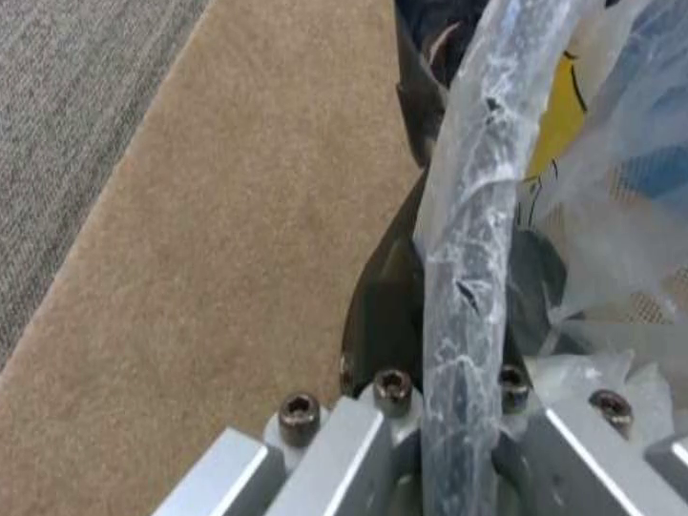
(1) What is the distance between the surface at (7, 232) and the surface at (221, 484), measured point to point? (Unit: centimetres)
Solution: approx. 43.2 centimetres
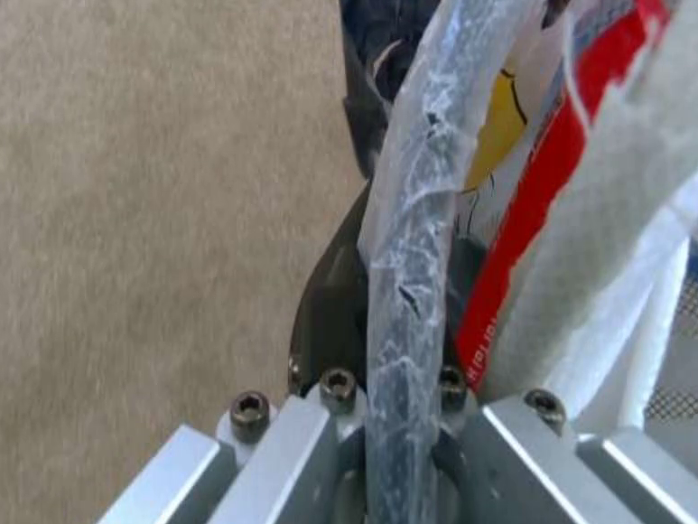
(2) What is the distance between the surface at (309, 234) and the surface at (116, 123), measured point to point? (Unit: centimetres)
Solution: approx. 21.7 centimetres
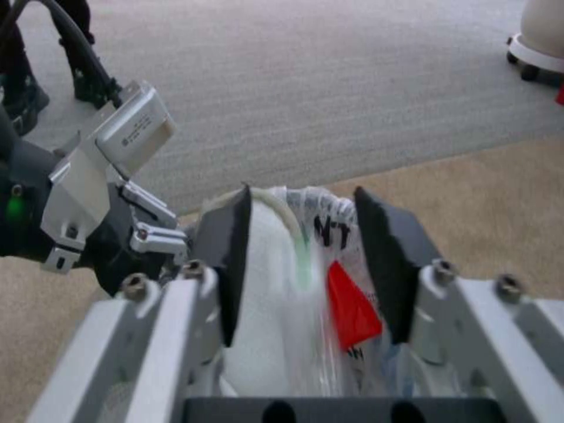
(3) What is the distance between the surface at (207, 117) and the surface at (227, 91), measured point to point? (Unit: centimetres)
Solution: approx. 19.0 centimetres
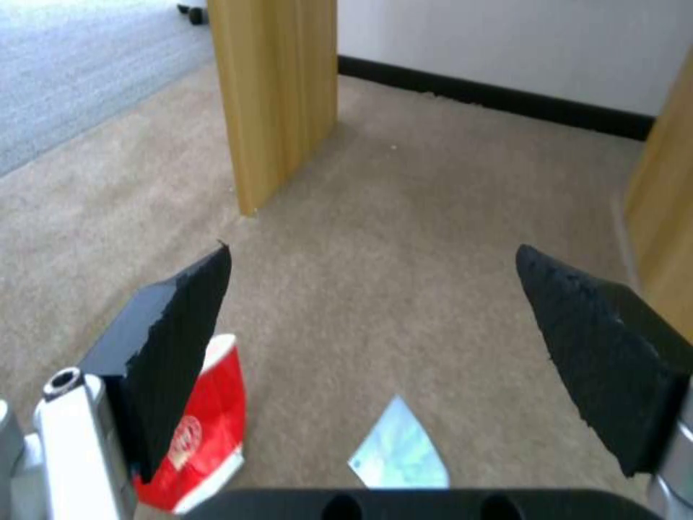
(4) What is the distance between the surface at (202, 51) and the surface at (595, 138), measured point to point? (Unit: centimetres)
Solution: approx. 130.4 centimetres
